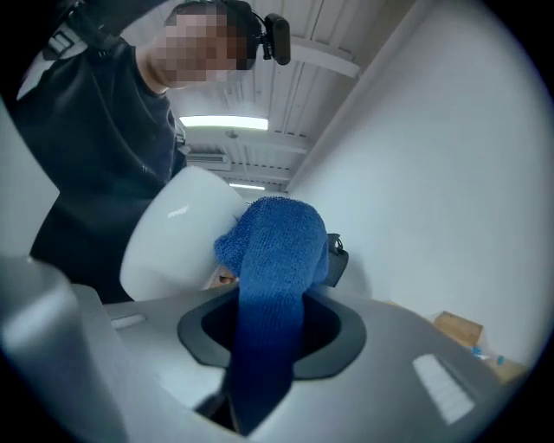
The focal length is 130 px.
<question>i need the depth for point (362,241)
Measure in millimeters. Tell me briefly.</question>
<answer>Roughly 973 mm from the viewpoint.</answer>
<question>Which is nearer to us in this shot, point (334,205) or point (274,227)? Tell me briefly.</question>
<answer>That would be point (274,227).</answer>
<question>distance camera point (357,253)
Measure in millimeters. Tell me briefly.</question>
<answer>Estimated at 1020 mm.</answer>
